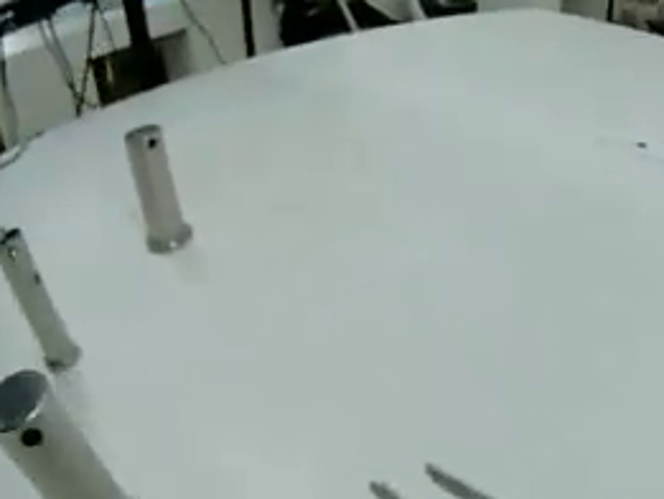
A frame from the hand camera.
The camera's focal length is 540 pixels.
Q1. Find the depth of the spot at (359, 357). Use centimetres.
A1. 19.7

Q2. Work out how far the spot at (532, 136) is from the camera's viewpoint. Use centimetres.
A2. 36.6

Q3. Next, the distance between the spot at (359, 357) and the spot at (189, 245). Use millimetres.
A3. 127

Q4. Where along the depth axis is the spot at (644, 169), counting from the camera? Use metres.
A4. 0.316

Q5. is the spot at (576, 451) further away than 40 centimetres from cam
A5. nope

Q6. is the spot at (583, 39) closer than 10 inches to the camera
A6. nope

